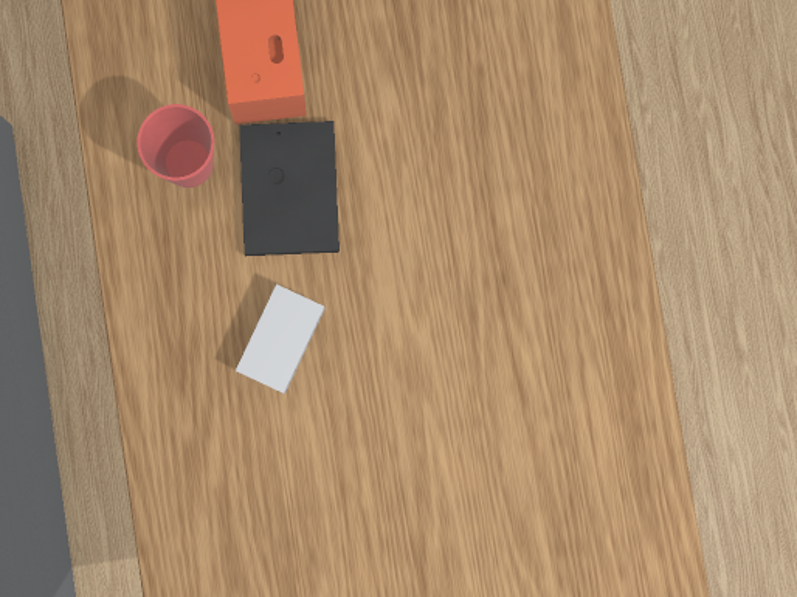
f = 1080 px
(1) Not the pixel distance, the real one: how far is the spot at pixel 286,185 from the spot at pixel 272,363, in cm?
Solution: 19
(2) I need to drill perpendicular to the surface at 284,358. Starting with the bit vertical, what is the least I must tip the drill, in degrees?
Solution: 0
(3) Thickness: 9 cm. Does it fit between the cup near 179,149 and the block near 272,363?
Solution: yes
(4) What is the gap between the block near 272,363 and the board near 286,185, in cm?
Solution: 3
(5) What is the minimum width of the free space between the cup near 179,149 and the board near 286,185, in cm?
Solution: 3
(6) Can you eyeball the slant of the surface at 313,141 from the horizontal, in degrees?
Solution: 0
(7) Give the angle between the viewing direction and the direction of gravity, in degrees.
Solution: 7
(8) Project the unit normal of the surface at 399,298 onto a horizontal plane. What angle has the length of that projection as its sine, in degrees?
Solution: 0
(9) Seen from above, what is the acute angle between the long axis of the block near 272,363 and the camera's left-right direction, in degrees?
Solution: 65
